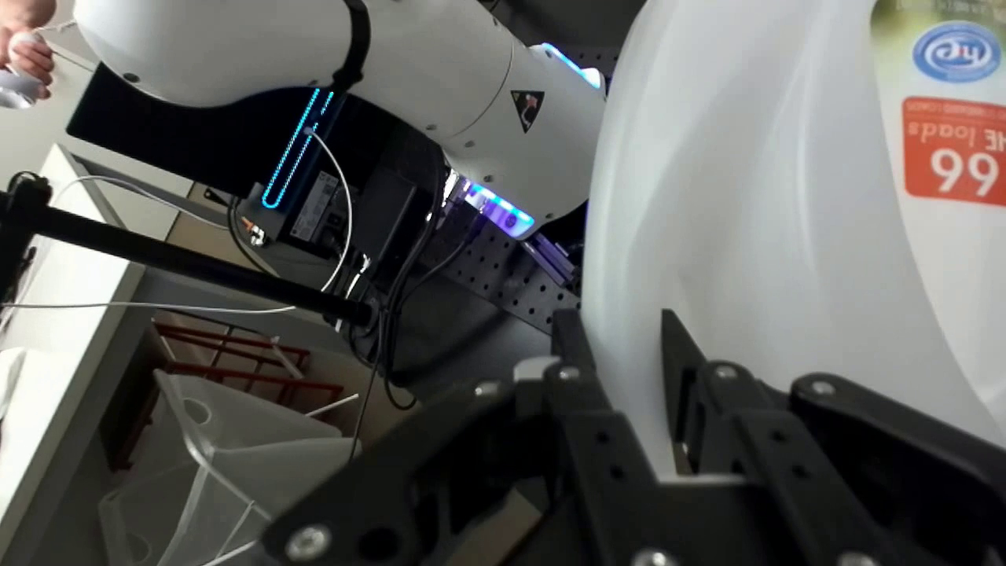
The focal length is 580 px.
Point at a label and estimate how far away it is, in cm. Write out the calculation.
Pixel: (326, 183)
Edge pixels: (299, 239), (330, 175)
Apparent span = √((330 - 299)² + (239 - 175)²) = 71 px
Actual span ≈ 10.1 cm
Distance from the camera = focal length · actual span / apparent span = 580 · 10.1 / 71 = 82.5 cm
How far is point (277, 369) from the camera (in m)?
2.096
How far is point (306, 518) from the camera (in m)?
0.086
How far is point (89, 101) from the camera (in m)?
0.593
